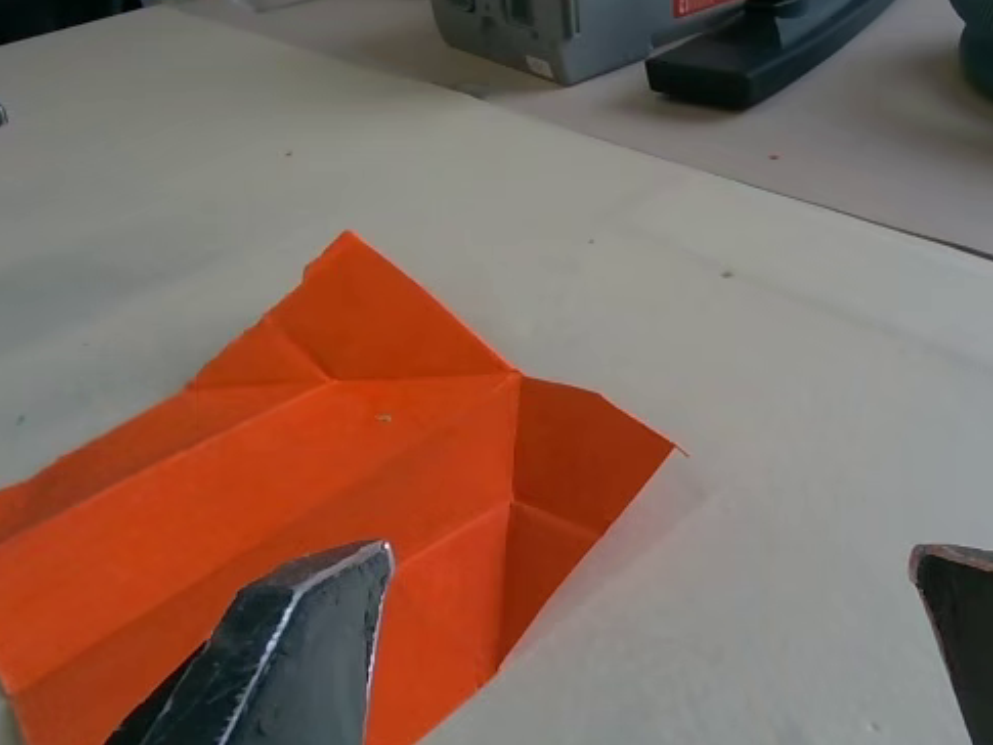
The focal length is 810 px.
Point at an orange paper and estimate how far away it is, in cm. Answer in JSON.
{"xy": [355, 418], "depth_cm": 22.0}
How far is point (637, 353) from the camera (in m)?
0.22
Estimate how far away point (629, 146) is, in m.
0.33
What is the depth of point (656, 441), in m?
0.20
